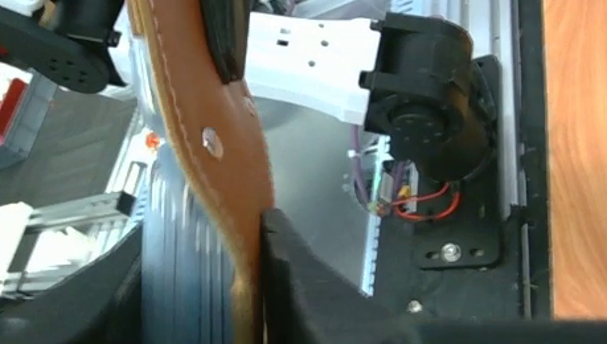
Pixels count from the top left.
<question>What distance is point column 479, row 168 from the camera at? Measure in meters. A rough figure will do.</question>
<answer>0.47 m.</answer>
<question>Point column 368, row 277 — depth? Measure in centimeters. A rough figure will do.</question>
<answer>50 cm.</answer>
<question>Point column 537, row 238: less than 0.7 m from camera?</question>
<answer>Yes.</answer>
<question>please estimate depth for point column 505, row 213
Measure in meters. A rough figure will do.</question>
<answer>0.45 m.</answer>
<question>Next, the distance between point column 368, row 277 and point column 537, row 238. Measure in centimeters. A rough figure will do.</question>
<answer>14 cm.</answer>
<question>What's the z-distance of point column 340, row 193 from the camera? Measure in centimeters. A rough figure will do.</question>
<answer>56 cm.</answer>
